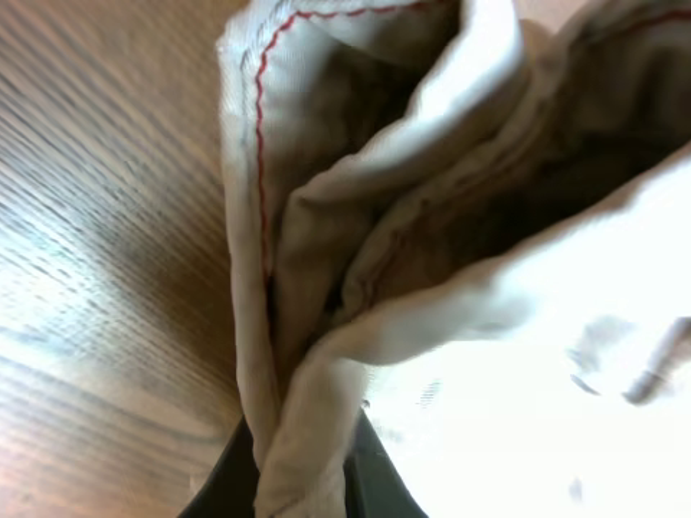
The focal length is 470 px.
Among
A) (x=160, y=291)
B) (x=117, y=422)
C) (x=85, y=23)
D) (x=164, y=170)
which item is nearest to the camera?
(x=85, y=23)

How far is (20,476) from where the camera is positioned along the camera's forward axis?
0.19m

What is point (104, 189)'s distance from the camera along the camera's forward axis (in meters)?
0.14

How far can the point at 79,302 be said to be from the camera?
156 mm

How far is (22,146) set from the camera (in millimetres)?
127

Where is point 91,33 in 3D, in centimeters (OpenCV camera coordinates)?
(-6.8, -6.0, 11.8)

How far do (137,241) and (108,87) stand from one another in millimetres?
49

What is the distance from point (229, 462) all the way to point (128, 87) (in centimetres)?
10.9

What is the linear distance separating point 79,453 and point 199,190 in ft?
0.44

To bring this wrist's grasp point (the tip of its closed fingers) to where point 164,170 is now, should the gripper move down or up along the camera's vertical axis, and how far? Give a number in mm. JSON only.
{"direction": "up", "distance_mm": 62}

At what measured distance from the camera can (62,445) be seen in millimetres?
187

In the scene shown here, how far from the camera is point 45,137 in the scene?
0.13 metres

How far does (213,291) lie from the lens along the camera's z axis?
0.17 meters

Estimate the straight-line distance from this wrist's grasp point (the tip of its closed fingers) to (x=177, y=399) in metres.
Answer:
0.12

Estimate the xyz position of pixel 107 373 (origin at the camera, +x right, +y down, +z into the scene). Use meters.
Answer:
(-0.093, 0.045, 0.174)

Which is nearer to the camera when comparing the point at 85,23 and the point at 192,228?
the point at 85,23

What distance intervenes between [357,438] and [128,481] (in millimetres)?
183

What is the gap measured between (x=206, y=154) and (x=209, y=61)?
0.03 m

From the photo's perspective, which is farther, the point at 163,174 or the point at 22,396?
the point at 22,396

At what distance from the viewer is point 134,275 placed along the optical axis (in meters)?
0.16

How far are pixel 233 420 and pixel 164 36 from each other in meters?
0.16

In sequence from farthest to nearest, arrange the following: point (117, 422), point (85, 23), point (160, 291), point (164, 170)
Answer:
point (117, 422)
point (160, 291)
point (164, 170)
point (85, 23)

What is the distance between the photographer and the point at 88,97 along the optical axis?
0.13m

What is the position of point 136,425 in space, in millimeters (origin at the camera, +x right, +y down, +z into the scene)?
(-89, 71, 191)

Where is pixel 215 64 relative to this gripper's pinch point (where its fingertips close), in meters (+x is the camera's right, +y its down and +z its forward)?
(-0.028, -0.090, 0.036)

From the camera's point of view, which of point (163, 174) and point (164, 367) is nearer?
point (163, 174)
